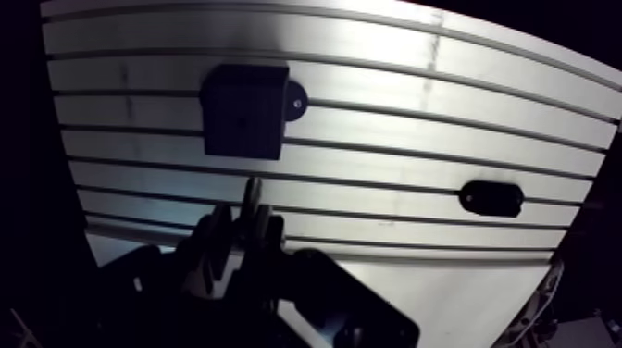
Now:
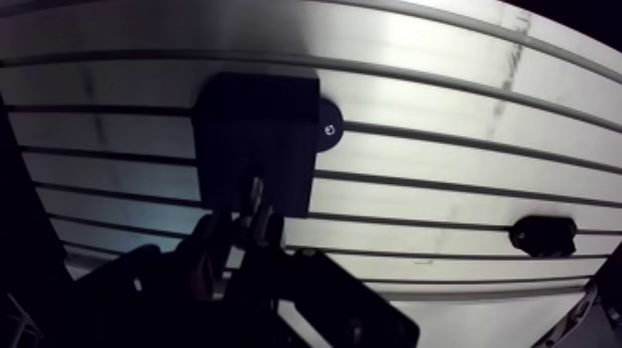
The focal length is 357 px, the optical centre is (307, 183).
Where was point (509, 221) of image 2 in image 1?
[456, 185]
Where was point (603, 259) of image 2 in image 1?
[563, 232]
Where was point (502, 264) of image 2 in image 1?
[459, 229]
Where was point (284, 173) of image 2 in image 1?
[262, 124]
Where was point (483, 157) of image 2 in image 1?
[421, 126]
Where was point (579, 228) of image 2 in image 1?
[527, 195]
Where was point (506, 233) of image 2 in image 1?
[456, 197]
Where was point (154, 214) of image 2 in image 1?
[166, 180]
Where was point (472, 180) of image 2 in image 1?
[415, 146]
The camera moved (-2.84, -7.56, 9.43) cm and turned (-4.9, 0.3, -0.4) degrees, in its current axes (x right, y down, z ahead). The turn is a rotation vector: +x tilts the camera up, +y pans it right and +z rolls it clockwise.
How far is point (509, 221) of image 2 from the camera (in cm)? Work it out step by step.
Same point in image 1: (456, 185)
Lens distortion: too large to triangulate
Depth by eye ≈ 34.2 cm
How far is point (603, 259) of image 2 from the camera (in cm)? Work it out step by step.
Same point in image 1: (563, 232)
Lens distortion: too large to triangulate
Depth by eye ≈ 39.7 cm
